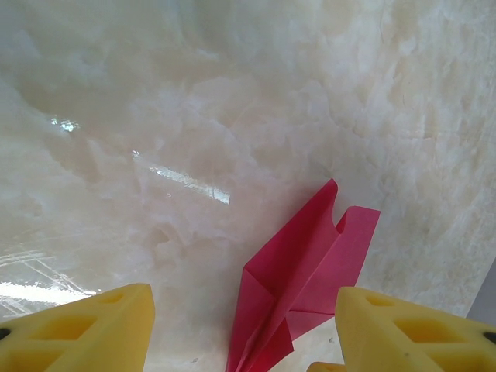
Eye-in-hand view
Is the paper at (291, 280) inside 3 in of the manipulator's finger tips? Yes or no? no
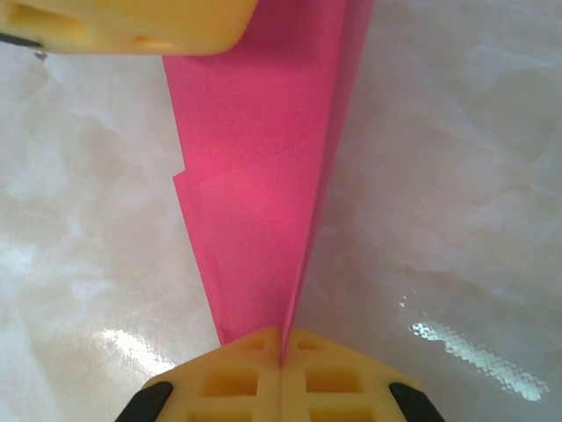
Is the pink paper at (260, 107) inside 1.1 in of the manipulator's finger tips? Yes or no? no
